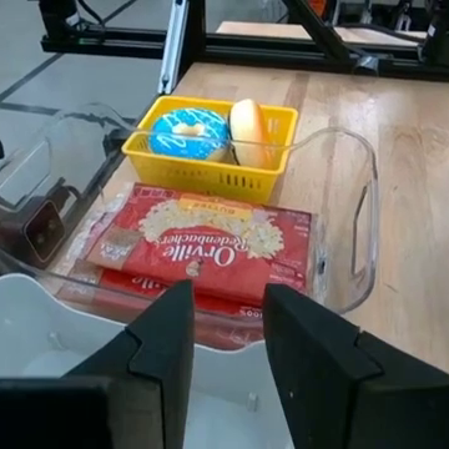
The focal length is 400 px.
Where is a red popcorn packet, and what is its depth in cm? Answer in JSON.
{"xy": [178, 236], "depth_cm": 30.9}
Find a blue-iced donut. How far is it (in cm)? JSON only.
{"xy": [190, 120], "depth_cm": 39.9}
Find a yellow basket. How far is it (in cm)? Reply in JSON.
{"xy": [231, 181], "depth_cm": 36.7}
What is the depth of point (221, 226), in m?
0.32
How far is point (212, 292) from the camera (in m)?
0.28
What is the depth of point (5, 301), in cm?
25.2
